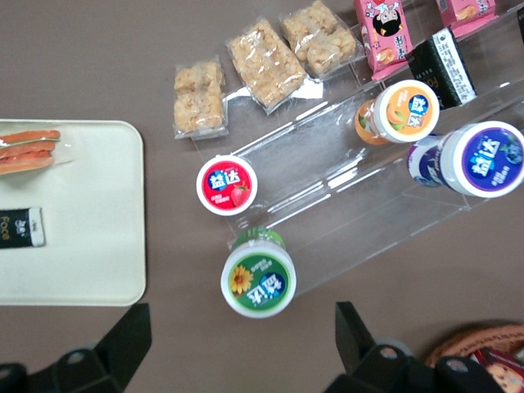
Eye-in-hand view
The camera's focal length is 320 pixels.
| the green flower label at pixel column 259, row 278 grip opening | 1.7 inches |
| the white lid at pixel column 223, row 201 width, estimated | 2.2 inches |
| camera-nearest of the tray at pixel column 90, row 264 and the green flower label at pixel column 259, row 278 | the green flower label |
